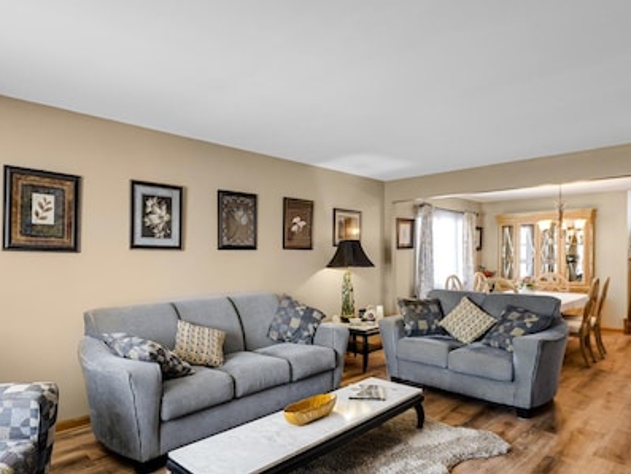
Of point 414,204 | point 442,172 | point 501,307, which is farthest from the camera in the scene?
point 414,204

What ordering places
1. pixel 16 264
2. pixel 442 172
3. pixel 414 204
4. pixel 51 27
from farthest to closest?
pixel 414 204 → pixel 442 172 → pixel 16 264 → pixel 51 27

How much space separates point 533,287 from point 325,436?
217 inches

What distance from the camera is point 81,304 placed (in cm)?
322

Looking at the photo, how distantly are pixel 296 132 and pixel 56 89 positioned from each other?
1834mm

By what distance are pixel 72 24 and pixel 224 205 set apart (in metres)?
2.25

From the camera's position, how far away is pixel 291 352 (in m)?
3.55

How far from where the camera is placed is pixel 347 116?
11.5ft

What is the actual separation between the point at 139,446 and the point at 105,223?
69.0 inches

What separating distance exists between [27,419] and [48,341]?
1414 millimetres

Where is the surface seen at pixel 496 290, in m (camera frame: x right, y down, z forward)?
(3.16, 0.96, 7.74)

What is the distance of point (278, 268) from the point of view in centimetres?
476

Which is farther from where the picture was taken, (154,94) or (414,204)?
(414,204)

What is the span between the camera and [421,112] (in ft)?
11.1

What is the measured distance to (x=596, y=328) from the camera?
554 centimetres

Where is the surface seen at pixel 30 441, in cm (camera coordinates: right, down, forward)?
(-123, 89, 177)

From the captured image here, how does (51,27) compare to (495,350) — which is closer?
(51,27)

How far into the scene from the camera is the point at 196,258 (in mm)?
3988

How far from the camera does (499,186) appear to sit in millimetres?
5116

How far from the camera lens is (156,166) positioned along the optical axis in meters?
3.75

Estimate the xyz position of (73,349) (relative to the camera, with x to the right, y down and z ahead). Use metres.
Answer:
(-1.82, 0.85, 3.16)

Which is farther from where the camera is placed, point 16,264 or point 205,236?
point 205,236

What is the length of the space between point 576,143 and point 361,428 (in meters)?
3.49
